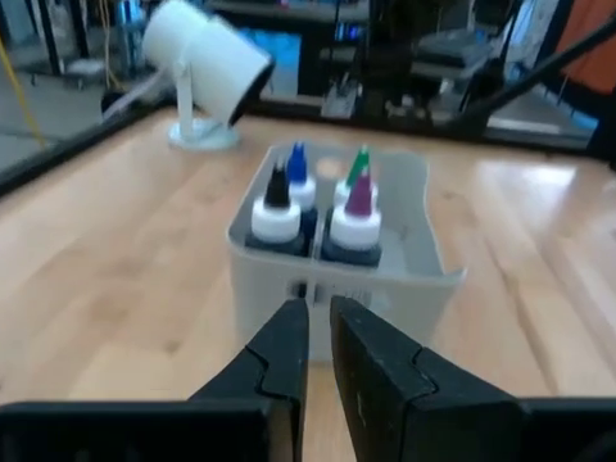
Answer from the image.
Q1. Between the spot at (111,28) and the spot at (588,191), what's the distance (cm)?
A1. Approximately 392.1 centimetres.

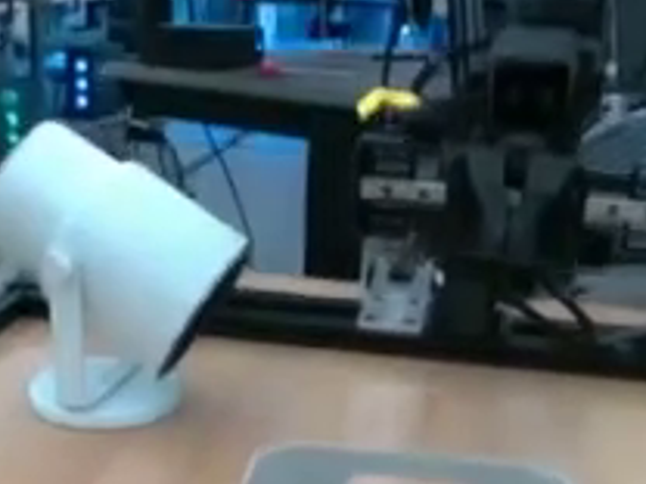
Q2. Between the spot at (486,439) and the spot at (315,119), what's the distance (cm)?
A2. Approximately 62.3 centimetres.

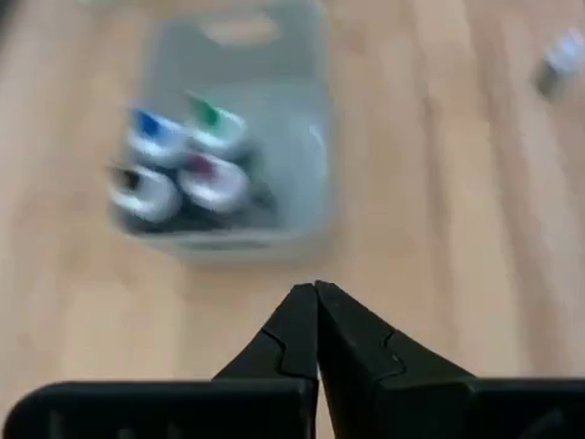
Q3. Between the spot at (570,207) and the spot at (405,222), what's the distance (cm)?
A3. Approximately 11.7 centimetres.

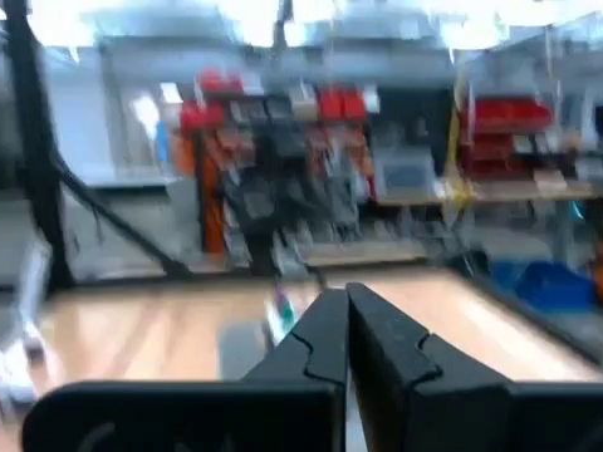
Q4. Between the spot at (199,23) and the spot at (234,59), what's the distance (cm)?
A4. Approximately 44.9 centimetres.

